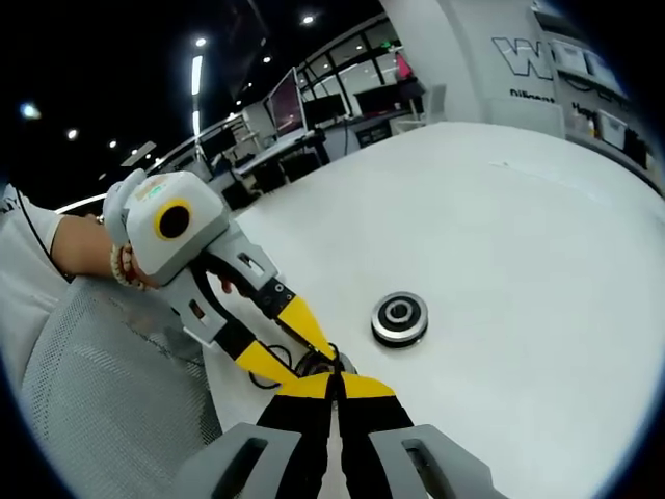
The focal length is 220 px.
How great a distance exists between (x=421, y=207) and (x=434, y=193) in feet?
0.149

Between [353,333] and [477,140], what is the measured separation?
2.122ft

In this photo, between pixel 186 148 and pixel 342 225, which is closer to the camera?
pixel 342 225

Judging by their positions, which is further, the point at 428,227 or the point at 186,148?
the point at 186,148

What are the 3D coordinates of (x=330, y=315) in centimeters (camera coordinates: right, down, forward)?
(-0.4, 4.6, 19.4)

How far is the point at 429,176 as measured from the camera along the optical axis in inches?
13.76

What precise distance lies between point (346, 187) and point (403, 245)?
0.238 metres

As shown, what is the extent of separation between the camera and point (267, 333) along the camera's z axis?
0.201 meters

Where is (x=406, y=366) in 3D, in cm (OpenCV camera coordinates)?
(5.0, 7.1, 13.6)

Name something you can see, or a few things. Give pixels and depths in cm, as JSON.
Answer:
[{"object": "wheel", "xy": [400, 318], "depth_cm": 14.6}]

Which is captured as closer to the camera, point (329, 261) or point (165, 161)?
point (329, 261)

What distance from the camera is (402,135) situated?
0.696 meters

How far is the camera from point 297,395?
7.5 cm

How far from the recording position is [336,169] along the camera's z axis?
554 millimetres

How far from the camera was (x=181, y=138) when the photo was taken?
3900mm

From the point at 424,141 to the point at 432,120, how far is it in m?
1.451

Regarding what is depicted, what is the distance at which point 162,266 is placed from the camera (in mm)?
115

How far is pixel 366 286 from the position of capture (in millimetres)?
207
